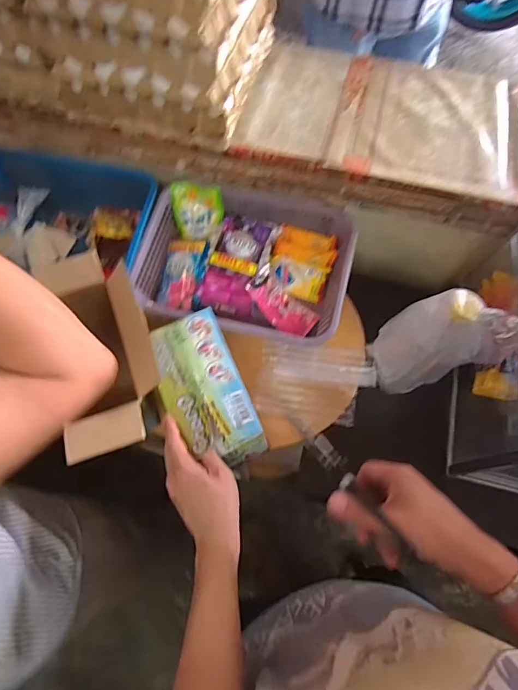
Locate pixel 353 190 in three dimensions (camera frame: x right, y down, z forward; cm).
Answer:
(15.7, -25.9, 71.2)

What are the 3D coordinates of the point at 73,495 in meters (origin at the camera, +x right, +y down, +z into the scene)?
(-0.479, 0.388, 1.120)

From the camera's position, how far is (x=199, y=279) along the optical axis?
2.389ft

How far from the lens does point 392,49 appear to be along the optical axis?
3.985 ft

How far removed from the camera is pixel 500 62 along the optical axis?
2123 mm

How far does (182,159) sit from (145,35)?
18.9 cm

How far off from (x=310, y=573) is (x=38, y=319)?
115.4cm

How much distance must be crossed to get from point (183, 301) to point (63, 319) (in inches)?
14.09

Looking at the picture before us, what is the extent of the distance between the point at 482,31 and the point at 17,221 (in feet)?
7.835

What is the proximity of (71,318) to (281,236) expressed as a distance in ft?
1.516

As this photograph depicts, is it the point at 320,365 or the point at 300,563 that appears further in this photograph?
the point at 300,563

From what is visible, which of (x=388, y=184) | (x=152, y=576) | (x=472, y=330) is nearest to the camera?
(x=472, y=330)

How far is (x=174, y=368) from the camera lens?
56.9 centimetres

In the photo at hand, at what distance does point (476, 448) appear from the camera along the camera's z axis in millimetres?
699

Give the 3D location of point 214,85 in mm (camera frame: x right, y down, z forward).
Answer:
(-66, -384, 625)

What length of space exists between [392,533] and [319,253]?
0.493m

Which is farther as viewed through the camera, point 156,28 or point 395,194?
point 395,194

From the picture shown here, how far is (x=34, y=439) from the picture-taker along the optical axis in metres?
0.358

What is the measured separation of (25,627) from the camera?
540 millimetres

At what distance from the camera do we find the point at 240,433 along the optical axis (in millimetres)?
537

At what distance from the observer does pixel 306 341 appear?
0.665 meters

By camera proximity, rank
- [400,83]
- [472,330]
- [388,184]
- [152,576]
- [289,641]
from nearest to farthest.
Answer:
[289,641], [472,330], [388,184], [400,83], [152,576]
